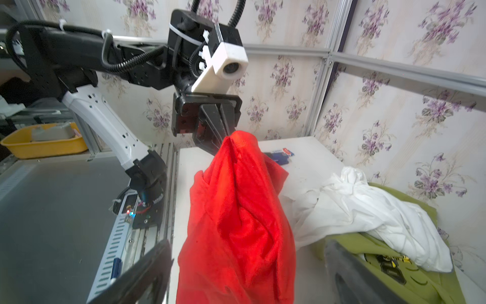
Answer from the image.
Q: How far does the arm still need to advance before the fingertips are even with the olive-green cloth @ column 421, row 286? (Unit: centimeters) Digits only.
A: 11.5
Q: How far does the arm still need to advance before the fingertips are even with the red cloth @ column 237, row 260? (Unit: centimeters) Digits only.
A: 4.0
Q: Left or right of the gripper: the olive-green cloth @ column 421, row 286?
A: right
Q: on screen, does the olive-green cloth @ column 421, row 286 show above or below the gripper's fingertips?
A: below
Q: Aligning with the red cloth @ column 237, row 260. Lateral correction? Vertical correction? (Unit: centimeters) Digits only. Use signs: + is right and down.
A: -0.7, 7.3
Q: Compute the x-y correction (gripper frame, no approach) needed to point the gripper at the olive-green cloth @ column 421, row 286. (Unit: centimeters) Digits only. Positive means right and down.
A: 33.6, 27.6
